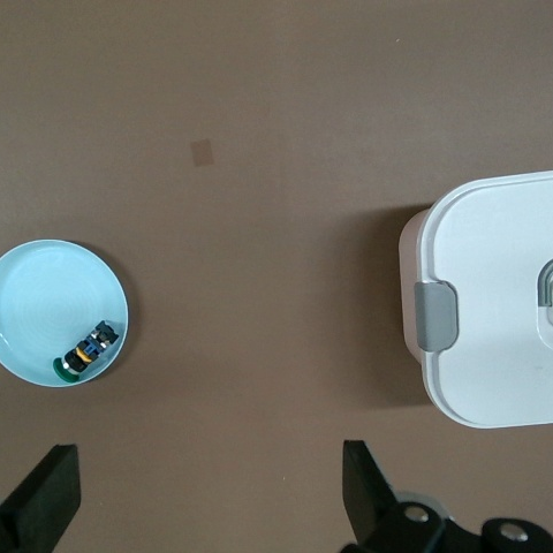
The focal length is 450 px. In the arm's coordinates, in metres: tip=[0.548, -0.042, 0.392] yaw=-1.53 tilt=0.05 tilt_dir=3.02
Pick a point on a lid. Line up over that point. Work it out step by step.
Lid: at (510, 290)
Going straight down, the gripper lands at: (236, 285)
Error right in the image: about 0.256 m
Error up in the image: about 0.013 m
Image right, in the arm's axes = (cos(yaw), sin(yaw)) = (cos(-1.53), sin(-1.53)) = (0.041, -0.999)
Image up, in the arm's axes = (-sin(yaw), cos(yaw)) = (0.999, 0.041)
Move = error right * image right + error up * image up = 0.256 * (0.041, -0.999) + 0.013 * (0.999, 0.041) = (0.023, -0.255) m
Goal = tip + move = (0.548, -0.042) + (0.023, -0.255) = (0.571, -0.297) m
Length of the move = sqrt(0.023^2 + (-0.255)^2) = 0.256 m
Lined up before moving (within 0.02 m)? 0.256 >= 0.02, so no
